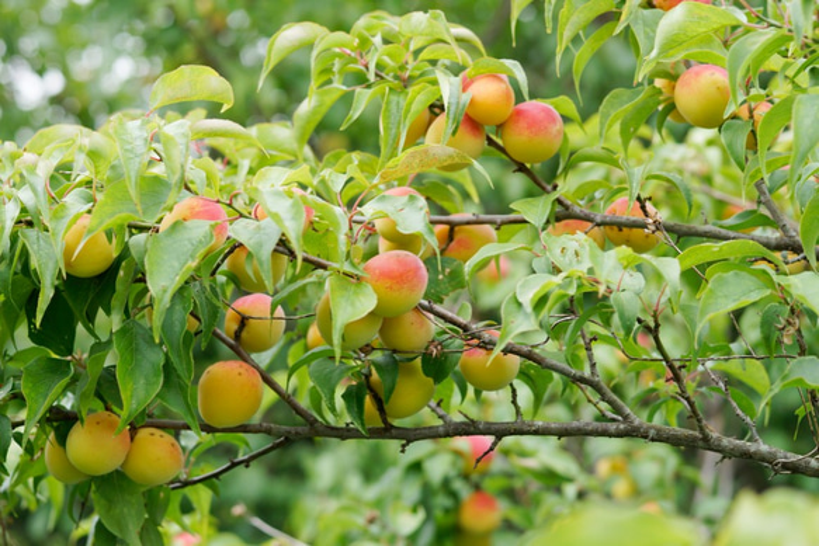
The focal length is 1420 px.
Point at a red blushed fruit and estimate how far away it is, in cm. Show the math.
Position in the image: (396, 281)
Opposite edges: (396, 250), (396, 316)
Size in the image = 316 − 250 = 66 px
True size ≈ 4.1 cm
Distance = focal length × true size / size in the image = 1420 × 4.1 / 66 = 88.2 cm
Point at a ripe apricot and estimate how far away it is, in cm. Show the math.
Position in the image: (229, 393)
Opposite edges: (208, 423), (249, 365)
Size in the image = √((249 − 208)² + (423 − 365)²) = 71 px
True size ≈ 4.8 cm
Distance = focal length × true size / size in the image = 1420 × 4.8 / 71 = 96.0 cm
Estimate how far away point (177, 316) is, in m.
0.866
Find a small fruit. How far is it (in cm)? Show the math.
Position in the image: (200, 214)
Opposite edges: (173, 208), (226, 226)
Size in the image = √((226 − 173)² + (226 − 208)²) = 56 px
True size ≈ 3.4 cm
Distance = focal length × true size / size in the image = 1420 × 3.4 / 56 = 86.2 cm
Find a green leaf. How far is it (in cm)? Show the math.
Position in the image: (173, 261)
Opposite edges: (155, 337), (193, 221)
Size in the image = √((193 − 155)² + (337 − 221)²) = 122 px
True size ≈ 6.9 cm
Distance = focal length × true size / size in the image = 1420 × 6.9 / 122 = 80.3 cm
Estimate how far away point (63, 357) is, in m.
0.941
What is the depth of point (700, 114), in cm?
96.8
